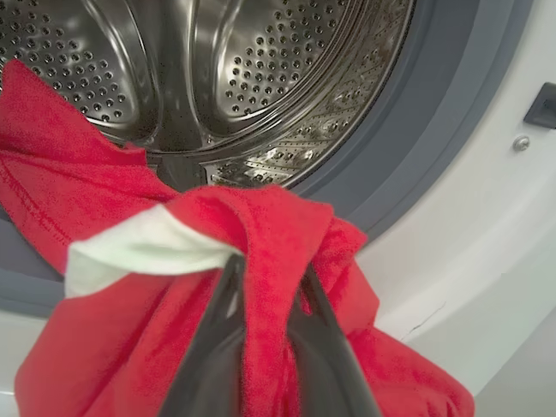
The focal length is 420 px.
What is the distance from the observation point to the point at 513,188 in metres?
0.233

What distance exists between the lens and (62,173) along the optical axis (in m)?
0.248

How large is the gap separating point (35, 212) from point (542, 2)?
0.886ft

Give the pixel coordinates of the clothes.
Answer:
(119,368)

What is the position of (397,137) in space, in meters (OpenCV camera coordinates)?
(0.066, -0.039, 0.232)

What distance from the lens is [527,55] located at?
194 millimetres

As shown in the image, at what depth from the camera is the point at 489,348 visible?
0.280 metres

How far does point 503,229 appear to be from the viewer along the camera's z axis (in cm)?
24.6

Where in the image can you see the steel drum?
[248,19]

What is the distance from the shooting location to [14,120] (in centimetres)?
24.8

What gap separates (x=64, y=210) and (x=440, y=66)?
214mm

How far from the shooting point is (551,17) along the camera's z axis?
0.604ft

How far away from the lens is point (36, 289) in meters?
0.218

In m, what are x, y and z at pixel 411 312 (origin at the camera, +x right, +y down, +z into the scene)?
(0.090, 0.070, 0.278)

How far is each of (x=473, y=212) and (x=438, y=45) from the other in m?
0.095

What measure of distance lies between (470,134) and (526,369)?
0.760m
